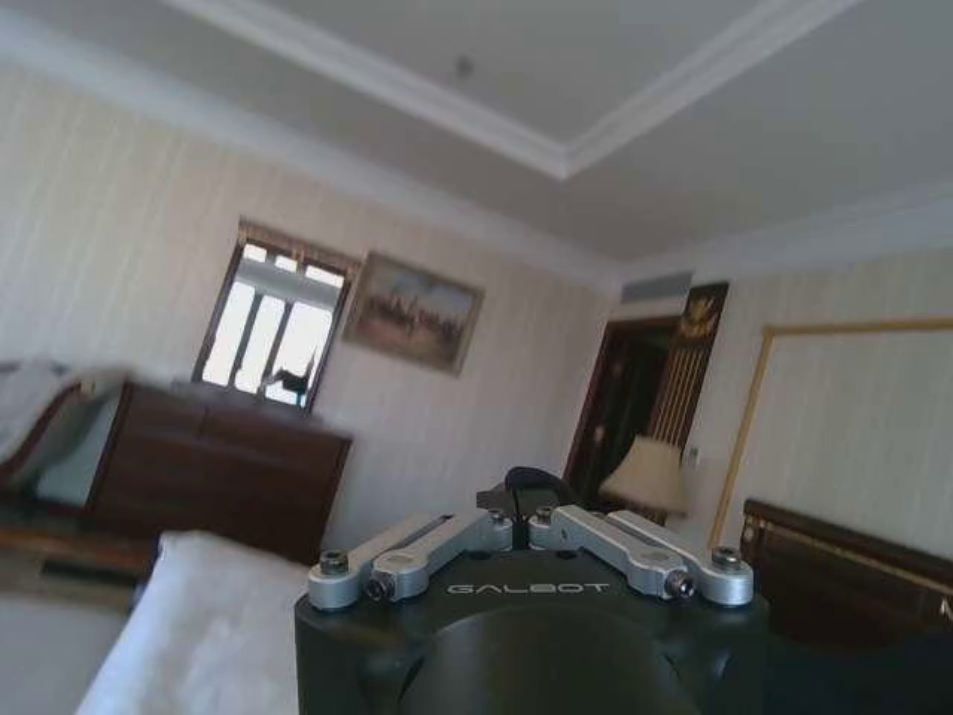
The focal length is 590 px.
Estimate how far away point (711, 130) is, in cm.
220.2
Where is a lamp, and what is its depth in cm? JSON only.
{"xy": [645, 472], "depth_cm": 275.5}
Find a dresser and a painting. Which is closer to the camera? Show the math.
Dresser: at (209, 461), depth ~ 295.2 cm
Painting: at (413, 310), depth ~ 373.6 cm
Comparison: 295.2 < 373.6
Closer to the camera: dresser
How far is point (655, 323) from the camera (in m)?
3.57
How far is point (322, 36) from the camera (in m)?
2.55
